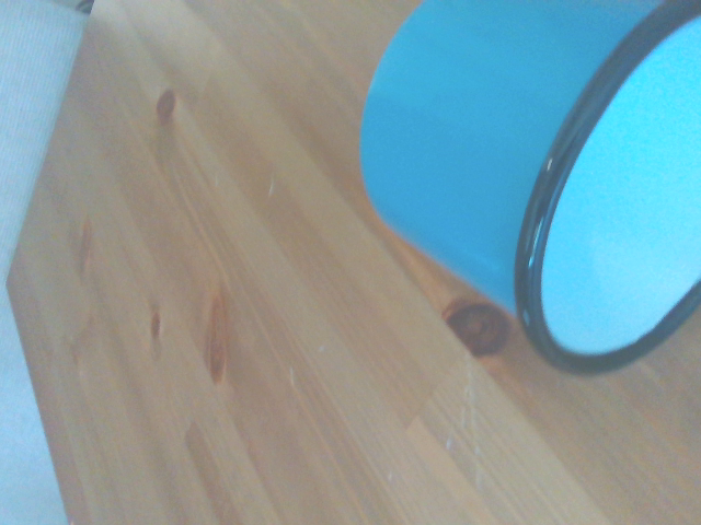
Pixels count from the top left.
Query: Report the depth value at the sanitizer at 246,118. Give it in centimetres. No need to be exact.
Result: not in view
Query: ok so the point at 240,86 and the point at 7,419, which one is further away from the camera in this shot
Result: point at 7,419
Query: What's the depth of the dark knot at 475,325 in this frame? Give it in centimetres. No need to be exact.
Result: 25
Query: Measure the straight-line distance from the point at 409,217 to the point at 173,249. Give it in centimetres. No need to be exact.
Result: 28
